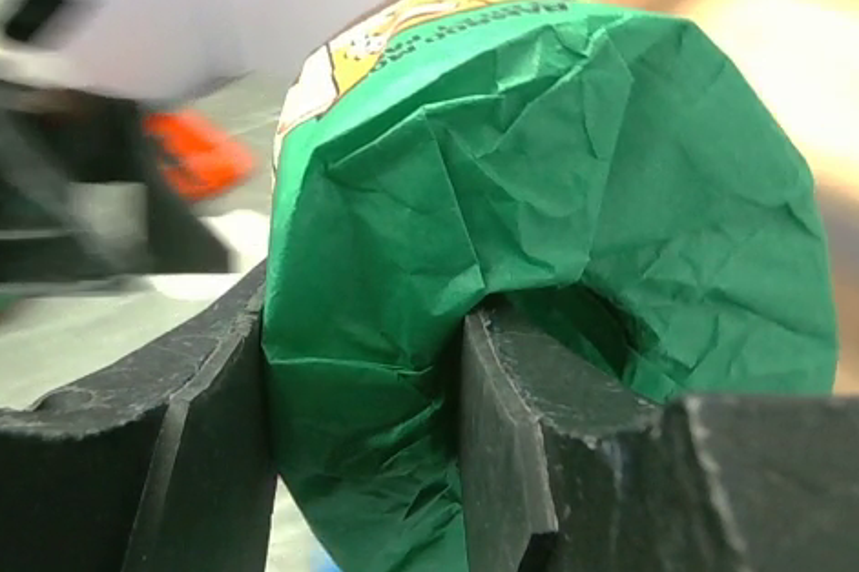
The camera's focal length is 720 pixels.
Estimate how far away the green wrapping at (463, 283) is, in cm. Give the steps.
Actual span ≈ 9.1 cm
Edge pixels: (271, 398), (760, 106)
Span in the image = √((760 - 271)² + (398 - 106)²) = 570 px
Distance from the camera = focal length × actual span / span in the image = 720 × 9.1 / 570 = 11.5 cm
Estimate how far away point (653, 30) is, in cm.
10.9
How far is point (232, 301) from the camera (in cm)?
11.3
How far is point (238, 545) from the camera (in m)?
0.094
